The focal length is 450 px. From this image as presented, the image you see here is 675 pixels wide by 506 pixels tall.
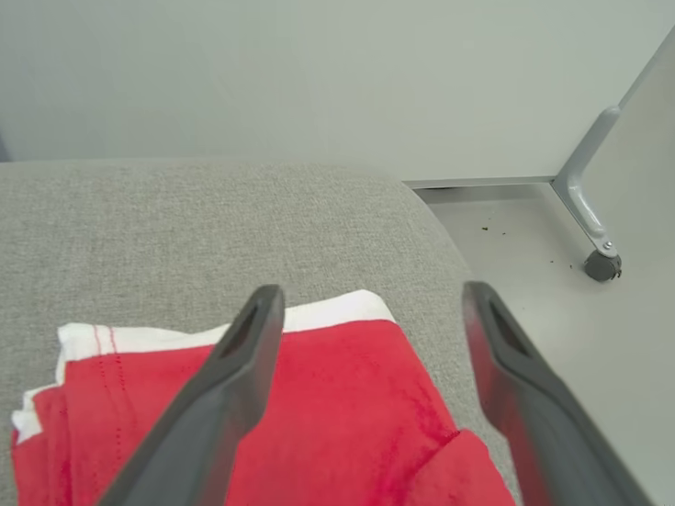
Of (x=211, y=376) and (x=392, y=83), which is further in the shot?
(x=392, y=83)

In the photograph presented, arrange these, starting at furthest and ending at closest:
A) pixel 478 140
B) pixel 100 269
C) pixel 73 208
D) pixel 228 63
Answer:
pixel 478 140 → pixel 228 63 → pixel 73 208 → pixel 100 269

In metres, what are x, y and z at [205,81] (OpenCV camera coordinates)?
(-0.149, -0.194, 0.517)

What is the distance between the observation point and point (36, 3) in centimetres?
42.0

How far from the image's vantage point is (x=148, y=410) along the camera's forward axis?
0.14m

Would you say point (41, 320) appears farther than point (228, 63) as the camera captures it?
No

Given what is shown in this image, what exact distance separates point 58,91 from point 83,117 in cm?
3.7

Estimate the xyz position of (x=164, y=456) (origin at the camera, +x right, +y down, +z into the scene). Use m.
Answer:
(-0.024, 0.029, 0.064)

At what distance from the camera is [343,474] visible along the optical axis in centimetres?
15.8

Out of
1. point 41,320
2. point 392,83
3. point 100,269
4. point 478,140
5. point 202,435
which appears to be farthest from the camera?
point 478,140

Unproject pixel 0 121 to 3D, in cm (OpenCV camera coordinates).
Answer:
(-36.7, -14.3, 49.8)

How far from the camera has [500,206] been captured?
877 millimetres

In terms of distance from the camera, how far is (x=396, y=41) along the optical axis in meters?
0.53

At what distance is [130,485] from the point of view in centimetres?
5.9

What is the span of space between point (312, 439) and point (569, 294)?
71.8 cm

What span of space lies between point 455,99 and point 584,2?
190 millimetres

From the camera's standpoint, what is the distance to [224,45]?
493 millimetres

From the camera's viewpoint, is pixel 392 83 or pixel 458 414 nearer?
pixel 458 414

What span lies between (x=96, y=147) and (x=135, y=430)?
1.659 ft

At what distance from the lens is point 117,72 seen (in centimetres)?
48.8

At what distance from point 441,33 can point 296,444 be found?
0.52 m

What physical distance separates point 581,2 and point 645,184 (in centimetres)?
65.5

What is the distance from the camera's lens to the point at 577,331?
705 millimetres
